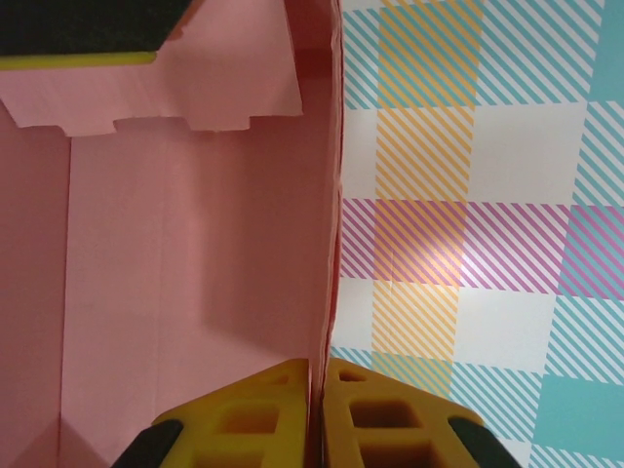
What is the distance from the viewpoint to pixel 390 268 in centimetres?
39.8

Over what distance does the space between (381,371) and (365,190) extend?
208mm

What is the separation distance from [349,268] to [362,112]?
15.9cm

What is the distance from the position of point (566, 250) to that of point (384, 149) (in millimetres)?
190

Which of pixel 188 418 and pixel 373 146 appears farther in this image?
pixel 373 146

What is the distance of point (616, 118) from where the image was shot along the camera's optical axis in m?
0.31

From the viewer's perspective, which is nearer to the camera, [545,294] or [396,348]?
[545,294]

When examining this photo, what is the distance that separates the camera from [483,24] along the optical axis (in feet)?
1.04

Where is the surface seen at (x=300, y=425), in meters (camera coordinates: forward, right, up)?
(0.062, -0.001, -0.031)

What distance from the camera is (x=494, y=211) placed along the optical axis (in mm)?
354

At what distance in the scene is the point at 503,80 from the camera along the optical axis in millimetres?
324

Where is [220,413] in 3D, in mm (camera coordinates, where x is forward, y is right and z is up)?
(67, -15, -32)

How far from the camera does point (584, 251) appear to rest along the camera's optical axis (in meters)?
0.34

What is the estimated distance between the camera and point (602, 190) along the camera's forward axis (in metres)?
0.33

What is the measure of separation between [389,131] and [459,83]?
71 mm

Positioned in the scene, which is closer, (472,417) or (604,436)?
(472,417)

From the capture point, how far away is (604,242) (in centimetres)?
33.5

